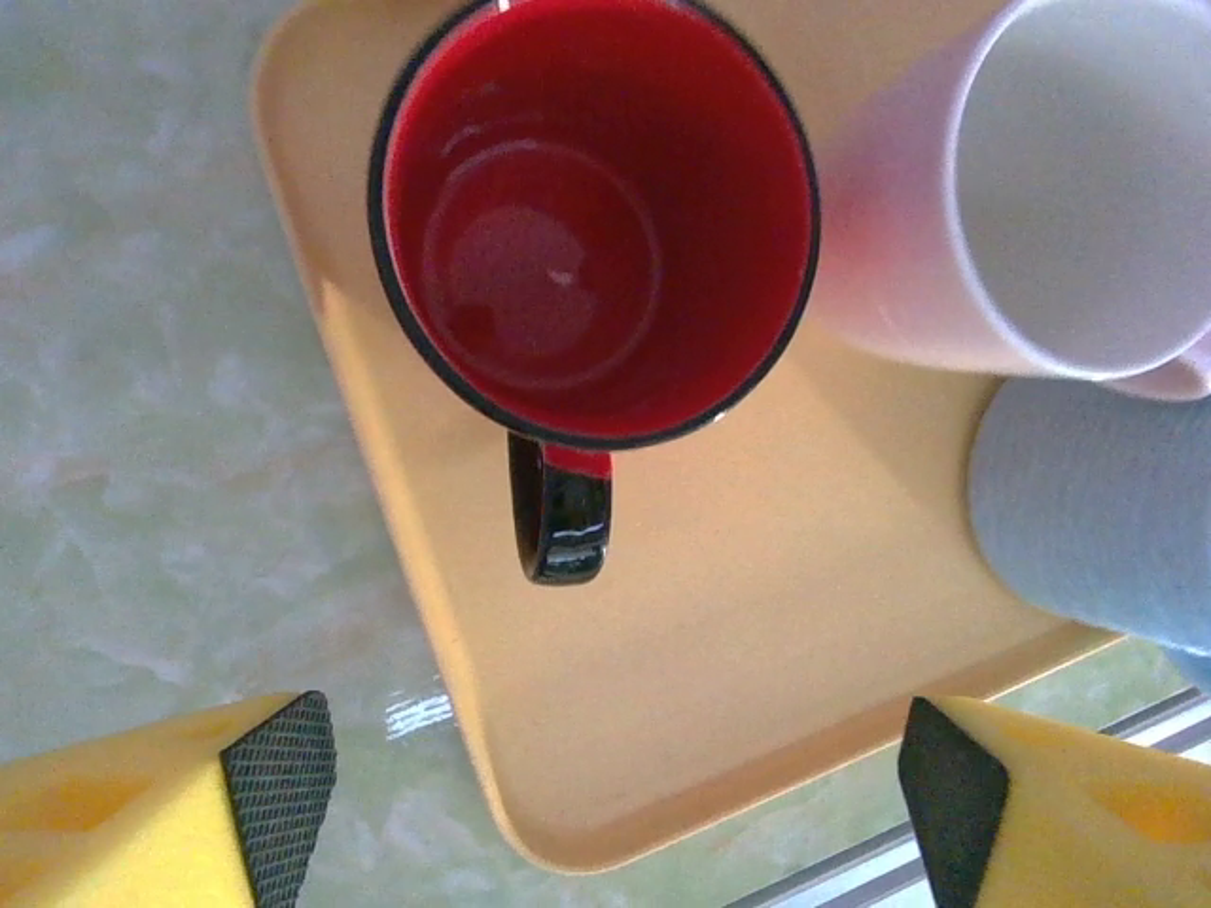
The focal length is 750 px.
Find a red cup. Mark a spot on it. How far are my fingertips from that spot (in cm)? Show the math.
Where the fingertips would meet: pixel (614, 685), depth ≈ 9.5 cm
Red cup: pixel (596, 207), depth ≈ 21.3 cm
Ahead = object depth − fingertip depth = 21.3 − 9.5 = 11.8 cm
Right of the fingertips ≈ -0.4 cm
Down from the fingertips ≈ -10.1 cm
Total distance = √(ahead² + right² + down²) = √(11.8² + (-0.4)² + (-10.1)²) = 15.5 cm
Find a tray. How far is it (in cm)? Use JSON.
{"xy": [757, 625], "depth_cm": 25.2}
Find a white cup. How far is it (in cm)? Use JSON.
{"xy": [1062, 192], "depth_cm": 19.3}
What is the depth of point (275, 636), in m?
0.218
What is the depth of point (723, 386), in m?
0.154
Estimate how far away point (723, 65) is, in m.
0.147
